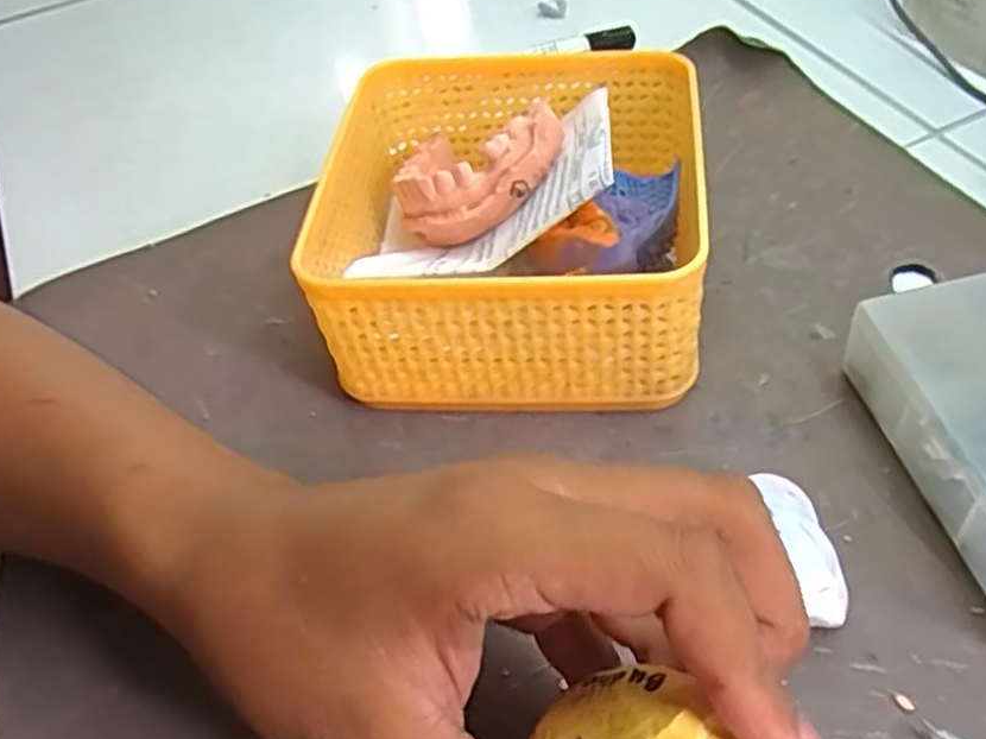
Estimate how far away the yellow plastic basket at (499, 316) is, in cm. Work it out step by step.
Endpoints: (293, 246), (708, 246)
Actual span ≈ 15.4 cm
Span in pixels = 708 - 293 = 415 px
Focal length ≈ 860 px
Depth = focal length · actual span / span in pixels = 860 · 15.4 / 415 = 31.9 cm
